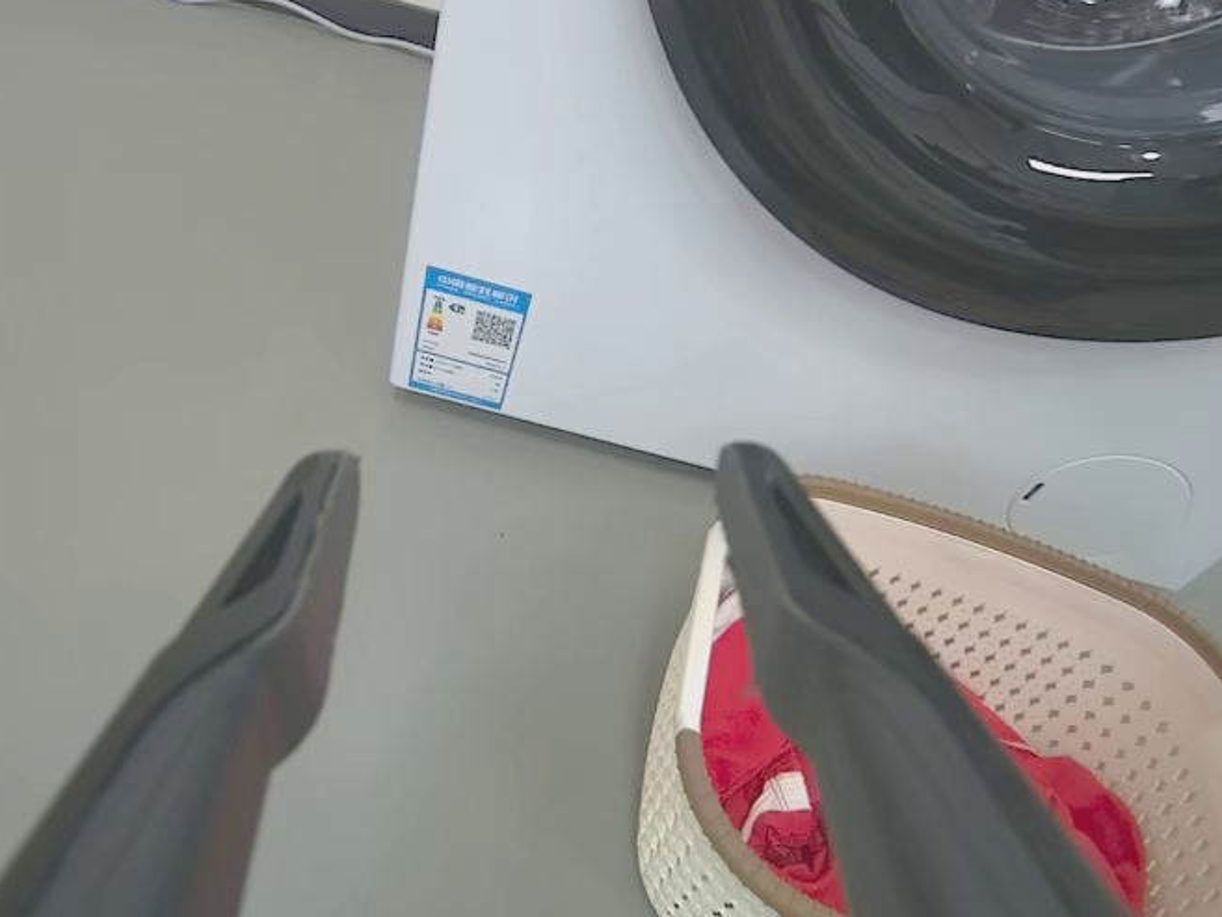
(1) Pick the blue-bordered label as your reference: is the white washing machine @ (1079, 56) to the left or to the right in the frame?
Solution: right
(2) To place the laundry basket @ (1128, 698) at the blue-bordered label, which direction across the image would it travel, left or right?
Solution: left
(3) Looking at the gripper camera image, is the blue-bordered label narrower than 10 centimeters? Return a boolean.
Solution: true
